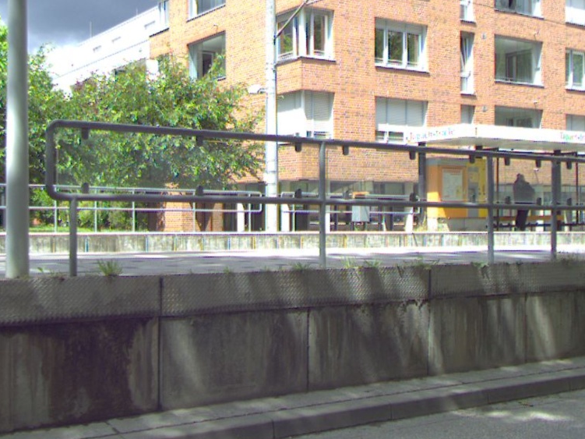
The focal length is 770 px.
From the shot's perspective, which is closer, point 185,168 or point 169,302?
point 169,302

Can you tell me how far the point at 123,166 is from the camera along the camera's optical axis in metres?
20.9

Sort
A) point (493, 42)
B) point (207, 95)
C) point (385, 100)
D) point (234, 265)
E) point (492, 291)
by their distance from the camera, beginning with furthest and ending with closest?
point (493, 42)
point (385, 100)
point (207, 95)
point (492, 291)
point (234, 265)

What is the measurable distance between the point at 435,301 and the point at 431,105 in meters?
24.8

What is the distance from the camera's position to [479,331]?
22.0 ft

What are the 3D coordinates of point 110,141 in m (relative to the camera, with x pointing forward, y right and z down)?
(21.68, -5.28, -2.16)

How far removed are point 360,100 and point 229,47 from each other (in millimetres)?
5474

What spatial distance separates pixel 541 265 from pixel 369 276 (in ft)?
6.75

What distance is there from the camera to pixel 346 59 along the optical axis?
90.7 feet

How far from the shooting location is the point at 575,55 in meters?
36.6

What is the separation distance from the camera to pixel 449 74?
30905 mm

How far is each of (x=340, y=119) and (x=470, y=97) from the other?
22.7 ft

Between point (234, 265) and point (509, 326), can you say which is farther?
point (509, 326)

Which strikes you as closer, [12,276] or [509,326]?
[12,276]

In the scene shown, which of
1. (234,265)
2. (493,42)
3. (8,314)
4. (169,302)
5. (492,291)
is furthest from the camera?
(493,42)

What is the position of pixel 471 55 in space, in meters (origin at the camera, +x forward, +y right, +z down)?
(31.77, 6.94, -6.25)

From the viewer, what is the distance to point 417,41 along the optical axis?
3019 centimetres

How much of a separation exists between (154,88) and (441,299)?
1613cm

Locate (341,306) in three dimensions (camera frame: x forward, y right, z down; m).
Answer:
(5.72, 0.34, 0.60)

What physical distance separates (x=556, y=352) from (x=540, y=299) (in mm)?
525

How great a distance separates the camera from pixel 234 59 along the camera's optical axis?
2911 cm

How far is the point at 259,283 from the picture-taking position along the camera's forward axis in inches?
207

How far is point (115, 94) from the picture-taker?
21659 millimetres
